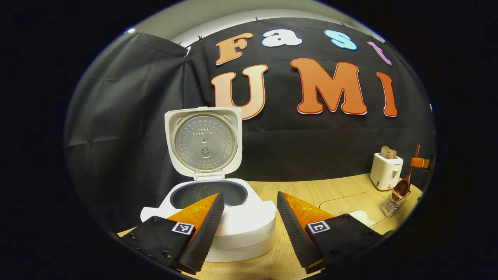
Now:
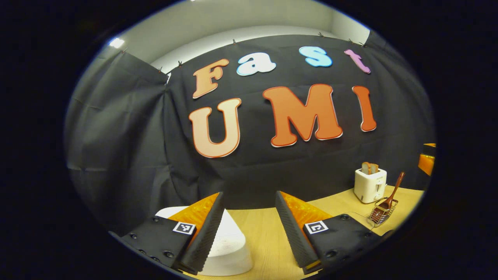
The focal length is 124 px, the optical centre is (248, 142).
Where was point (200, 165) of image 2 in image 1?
hidden
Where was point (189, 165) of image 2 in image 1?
hidden
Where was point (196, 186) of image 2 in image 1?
hidden
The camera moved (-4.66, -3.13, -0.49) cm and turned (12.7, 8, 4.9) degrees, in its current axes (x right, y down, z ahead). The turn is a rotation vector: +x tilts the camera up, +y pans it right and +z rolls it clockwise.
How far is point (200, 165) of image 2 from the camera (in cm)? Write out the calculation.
Same point in image 1: hidden, so can't triangulate
Estimated depth: about 69.1 cm
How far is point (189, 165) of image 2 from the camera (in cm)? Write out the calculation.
Same point in image 1: hidden, so can't triangulate
Estimated depth: about 69.6 cm
